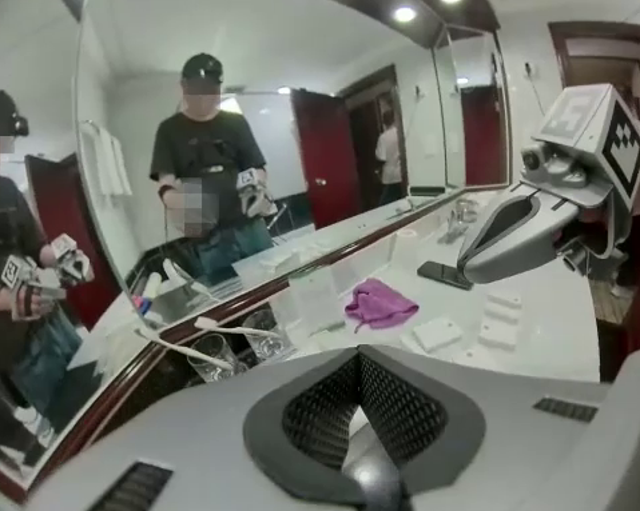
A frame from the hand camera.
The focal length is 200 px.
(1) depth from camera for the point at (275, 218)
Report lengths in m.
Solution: About 2.618 meters.
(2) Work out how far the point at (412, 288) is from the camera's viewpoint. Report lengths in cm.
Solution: Around 50.7 centimeters.
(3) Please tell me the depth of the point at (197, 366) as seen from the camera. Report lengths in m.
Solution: Around 0.310 meters.
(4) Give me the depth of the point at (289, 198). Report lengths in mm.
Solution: The camera is 2644 millimeters from the point at (289, 198).
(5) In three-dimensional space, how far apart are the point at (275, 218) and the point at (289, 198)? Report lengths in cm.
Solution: I'd say 32.2 centimeters.
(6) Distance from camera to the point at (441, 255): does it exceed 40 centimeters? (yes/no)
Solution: Yes.
